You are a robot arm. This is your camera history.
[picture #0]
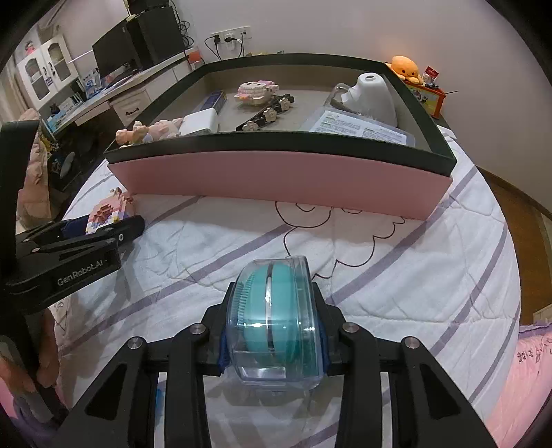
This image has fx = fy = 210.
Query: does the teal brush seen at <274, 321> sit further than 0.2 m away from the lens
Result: no
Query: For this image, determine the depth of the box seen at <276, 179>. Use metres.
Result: 0.136 m
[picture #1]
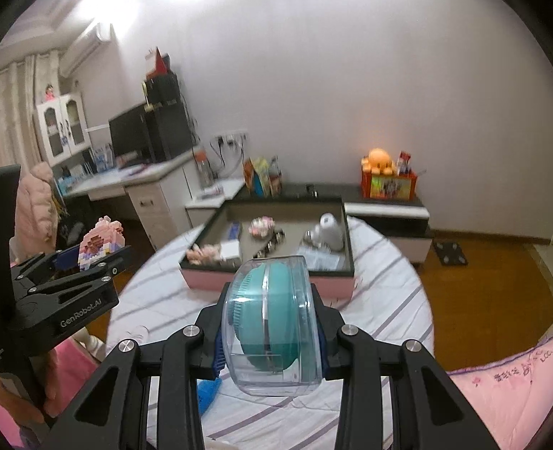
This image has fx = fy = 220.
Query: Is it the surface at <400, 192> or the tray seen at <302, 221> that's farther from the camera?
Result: the surface at <400, 192>
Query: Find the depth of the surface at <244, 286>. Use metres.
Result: 0.091 m
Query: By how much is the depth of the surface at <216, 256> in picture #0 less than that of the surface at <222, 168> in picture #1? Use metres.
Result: 1.407 m
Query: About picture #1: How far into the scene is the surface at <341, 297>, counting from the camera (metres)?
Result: 0.315 m
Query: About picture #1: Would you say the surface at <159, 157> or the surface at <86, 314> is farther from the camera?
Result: the surface at <159, 157>
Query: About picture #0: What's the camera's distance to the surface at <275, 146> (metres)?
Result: 0.115 m
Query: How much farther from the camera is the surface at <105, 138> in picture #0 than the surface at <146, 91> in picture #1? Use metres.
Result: 0.607 m
